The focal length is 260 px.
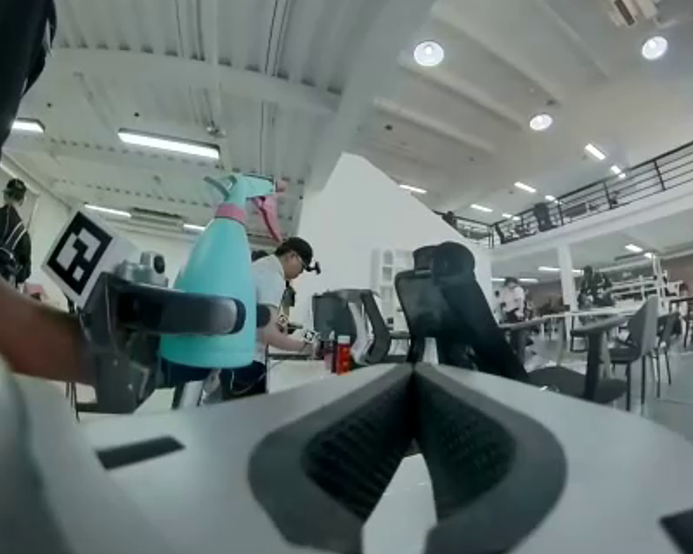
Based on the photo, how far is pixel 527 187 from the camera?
5437mm

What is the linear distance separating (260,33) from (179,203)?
4409mm

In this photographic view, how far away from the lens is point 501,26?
2.779 meters

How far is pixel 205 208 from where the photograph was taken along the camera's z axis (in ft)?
16.715

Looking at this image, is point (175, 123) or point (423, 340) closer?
point (423, 340)

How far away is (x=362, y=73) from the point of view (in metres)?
1.511

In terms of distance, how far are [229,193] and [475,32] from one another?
18.244 feet

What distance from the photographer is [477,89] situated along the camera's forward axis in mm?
4323

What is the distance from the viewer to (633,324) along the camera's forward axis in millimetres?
1058

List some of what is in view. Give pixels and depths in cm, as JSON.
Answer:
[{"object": "bottle", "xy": [213, 283], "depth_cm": 21.2}]

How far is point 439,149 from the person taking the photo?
5.863 m

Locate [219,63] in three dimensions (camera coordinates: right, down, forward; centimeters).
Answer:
(-115.8, -167.7, 172.4)

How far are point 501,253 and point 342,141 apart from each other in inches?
219.57

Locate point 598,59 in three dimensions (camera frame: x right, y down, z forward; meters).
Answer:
(4.753, -4.227, 2.497)

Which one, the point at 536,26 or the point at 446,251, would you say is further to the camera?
the point at 536,26

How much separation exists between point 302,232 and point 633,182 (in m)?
6.594

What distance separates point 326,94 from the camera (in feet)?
6.428

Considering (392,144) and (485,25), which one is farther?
(392,144)
